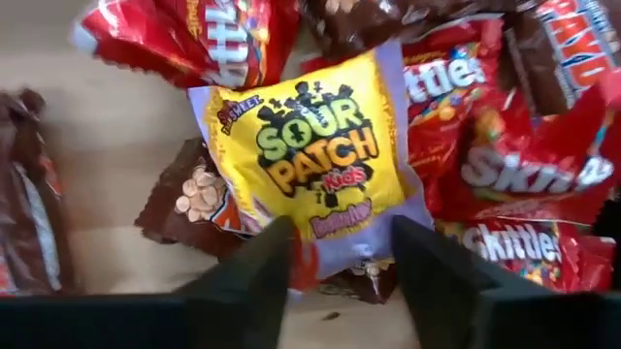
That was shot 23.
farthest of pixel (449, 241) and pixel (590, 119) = pixel (590, 119)
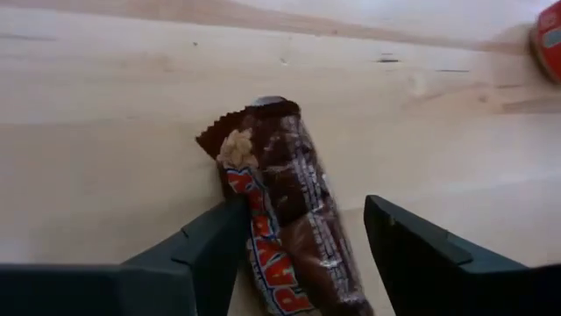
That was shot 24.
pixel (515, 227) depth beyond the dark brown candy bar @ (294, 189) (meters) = 0.071
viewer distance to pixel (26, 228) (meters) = 0.087
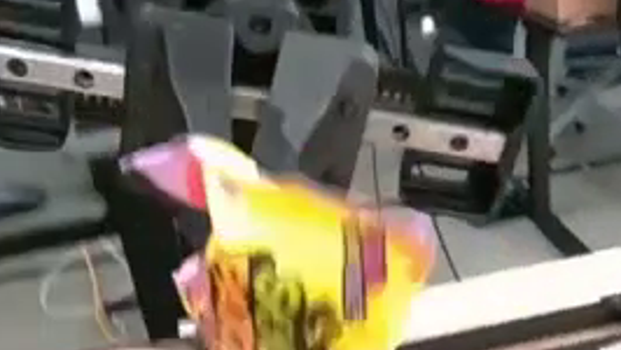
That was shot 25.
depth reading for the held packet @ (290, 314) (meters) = 0.136
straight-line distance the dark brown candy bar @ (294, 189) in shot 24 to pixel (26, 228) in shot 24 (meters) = 0.084
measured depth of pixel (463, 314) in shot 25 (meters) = 0.743
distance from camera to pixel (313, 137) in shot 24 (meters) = 0.128
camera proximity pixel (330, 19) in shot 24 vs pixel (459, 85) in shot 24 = pixel (330, 19) in shot 24
